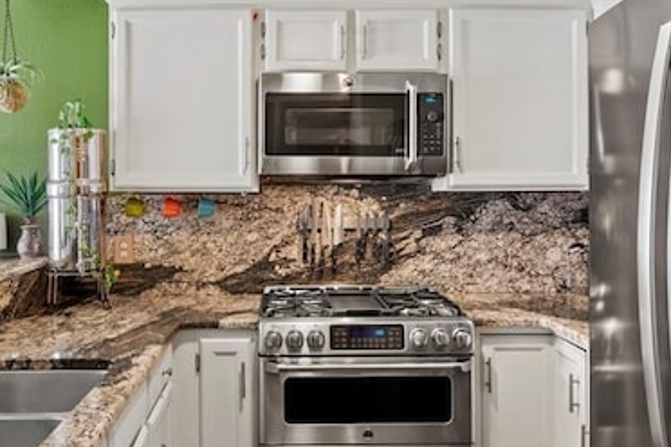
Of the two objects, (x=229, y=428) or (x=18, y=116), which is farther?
(x=18, y=116)

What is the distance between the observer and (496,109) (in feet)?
9.92

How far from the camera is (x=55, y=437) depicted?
53.1 inches

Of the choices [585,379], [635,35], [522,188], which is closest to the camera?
[635,35]

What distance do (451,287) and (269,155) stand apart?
111cm

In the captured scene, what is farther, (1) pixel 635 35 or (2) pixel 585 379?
(2) pixel 585 379

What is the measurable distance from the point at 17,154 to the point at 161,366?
1.53m

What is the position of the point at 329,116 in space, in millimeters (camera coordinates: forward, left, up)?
(2916, 29, 451)

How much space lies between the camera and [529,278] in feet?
11.1

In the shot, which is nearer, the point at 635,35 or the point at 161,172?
the point at 635,35

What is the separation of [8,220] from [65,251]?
0.59 metres

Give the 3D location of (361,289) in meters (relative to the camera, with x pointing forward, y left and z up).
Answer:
(3.23, -0.11, -0.30)

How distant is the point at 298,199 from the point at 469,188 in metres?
0.79

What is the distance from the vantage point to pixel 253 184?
2952 mm

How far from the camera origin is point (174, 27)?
2.89m

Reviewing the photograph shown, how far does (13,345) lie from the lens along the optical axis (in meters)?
2.19

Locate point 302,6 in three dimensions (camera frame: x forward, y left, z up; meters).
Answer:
(2.93, 0.14, 0.92)

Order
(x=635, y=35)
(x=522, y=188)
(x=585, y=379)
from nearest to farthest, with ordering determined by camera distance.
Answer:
(x=635, y=35), (x=585, y=379), (x=522, y=188)

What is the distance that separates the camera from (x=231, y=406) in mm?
2689

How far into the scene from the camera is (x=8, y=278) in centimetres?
259

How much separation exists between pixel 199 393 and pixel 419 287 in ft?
3.82

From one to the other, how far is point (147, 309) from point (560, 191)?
195 centimetres

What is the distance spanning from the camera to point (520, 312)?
2.92m
